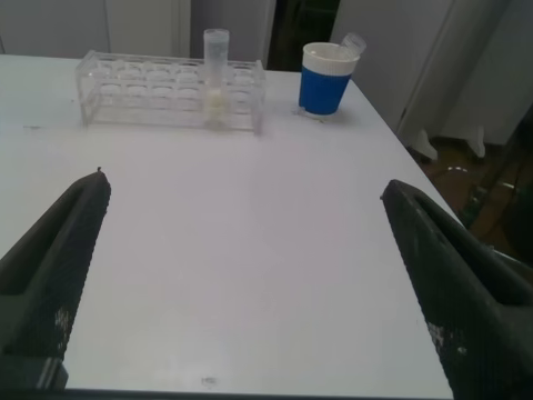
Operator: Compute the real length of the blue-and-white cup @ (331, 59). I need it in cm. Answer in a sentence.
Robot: The length of the blue-and-white cup @ (331, 59) is about 10 centimetres.
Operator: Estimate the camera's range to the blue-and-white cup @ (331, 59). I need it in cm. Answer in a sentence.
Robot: From the lens, the blue-and-white cup @ (331, 59) is about 52 centimetres away.
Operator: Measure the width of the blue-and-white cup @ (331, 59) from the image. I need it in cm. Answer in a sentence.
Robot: A grasp on the blue-and-white cup @ (331, 59) requires a jaw opening of about 7 centimetres.
